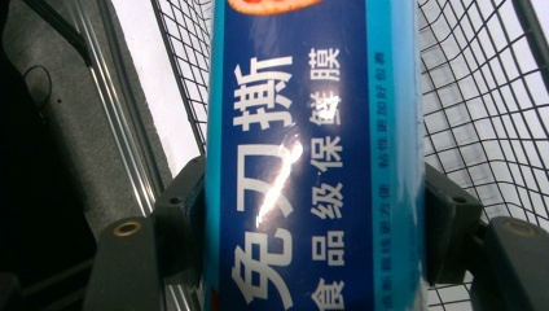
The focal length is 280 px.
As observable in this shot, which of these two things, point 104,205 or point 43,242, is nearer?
point 43,242

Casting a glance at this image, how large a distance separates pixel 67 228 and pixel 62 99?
0.537 m

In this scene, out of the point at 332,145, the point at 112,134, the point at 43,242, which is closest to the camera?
the point at 332,145

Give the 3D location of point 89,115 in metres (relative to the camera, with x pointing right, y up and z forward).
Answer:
(-0.730, 0.155, 1.109)

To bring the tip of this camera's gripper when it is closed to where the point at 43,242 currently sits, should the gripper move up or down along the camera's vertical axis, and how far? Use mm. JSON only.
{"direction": "down", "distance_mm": 281}

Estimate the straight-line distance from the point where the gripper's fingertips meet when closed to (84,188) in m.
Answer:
1.292

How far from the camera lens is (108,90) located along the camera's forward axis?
1.068 meters

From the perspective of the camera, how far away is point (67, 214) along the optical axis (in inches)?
40.76

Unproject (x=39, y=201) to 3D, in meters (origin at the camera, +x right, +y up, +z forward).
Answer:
(-0.800, -0.159, 0.951)

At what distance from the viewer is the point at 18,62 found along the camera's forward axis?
123.5 centimetres

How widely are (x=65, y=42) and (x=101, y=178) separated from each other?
1.896ft

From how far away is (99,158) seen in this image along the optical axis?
110.7 cm

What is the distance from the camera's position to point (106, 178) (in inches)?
43.30

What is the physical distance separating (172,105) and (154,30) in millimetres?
68

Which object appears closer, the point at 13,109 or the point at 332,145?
the point at 332,145

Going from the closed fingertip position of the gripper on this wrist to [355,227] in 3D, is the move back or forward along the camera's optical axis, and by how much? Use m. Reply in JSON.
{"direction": "back", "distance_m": 0.060}

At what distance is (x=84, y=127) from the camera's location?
1121mm

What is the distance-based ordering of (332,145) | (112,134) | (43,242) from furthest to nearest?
(112,134) > (43,242) > (332,145)

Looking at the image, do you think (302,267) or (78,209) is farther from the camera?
(78,209)

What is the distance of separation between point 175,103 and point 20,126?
1.112 metres

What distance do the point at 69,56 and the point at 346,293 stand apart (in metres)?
1.434

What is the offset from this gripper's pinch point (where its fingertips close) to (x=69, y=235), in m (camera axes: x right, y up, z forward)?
(-0.747, -0.283, 0.891)

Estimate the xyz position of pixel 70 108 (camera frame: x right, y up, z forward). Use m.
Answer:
(-0.833, 0.192, 1.143)

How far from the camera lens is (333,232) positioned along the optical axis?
0.173 ft

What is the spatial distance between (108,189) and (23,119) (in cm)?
37.9

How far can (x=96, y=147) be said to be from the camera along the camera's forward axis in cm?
110.7

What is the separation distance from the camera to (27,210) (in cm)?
90.1
